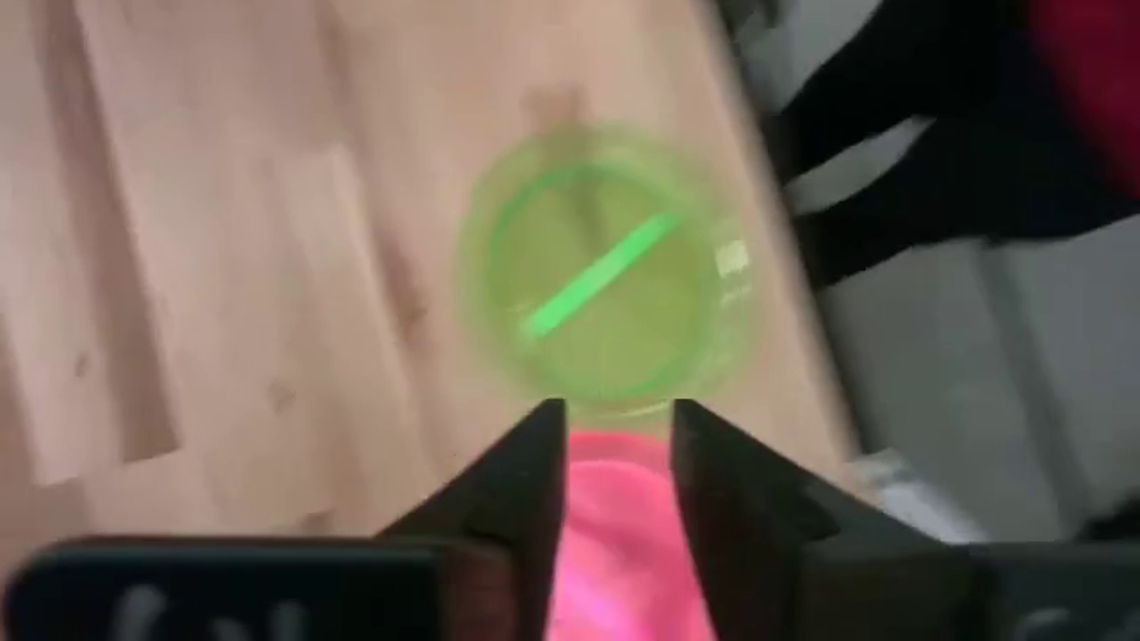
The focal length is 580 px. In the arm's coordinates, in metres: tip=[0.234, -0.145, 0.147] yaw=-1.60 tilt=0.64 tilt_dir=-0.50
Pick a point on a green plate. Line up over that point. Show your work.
Green plate: pixel (597, 283)
Where the gripper would land: (481, 440)
Error right in the picture ~ 0.056 m
Error up in the picture ~ 0.079 m
Picture right, in the arm's axes = (cos(yaw), sin(yaw)) = (cos(-1.60), sin(-1.60)) = (-0.029, -1.000)
Picture up, in the arm's axes = (-sin(yaw), cos(yaw)) = (1.000, -0.029)
Move = error right * picture right + error up * picture up = 0.056 * (-0.029, -1.000) + 0.079 * (1.000, -0.029) = (0.077, -0.058) m
Target = tip + move = (0.234, -0.145) + (0.077, -0.058) = (0.311, -0.203) m
Length of the move = sqrt(0.077**2 + (-0.058)**2) = 0.096 m
Lined up already (within 0.02 m)? 0.096 >= 0.02, so no
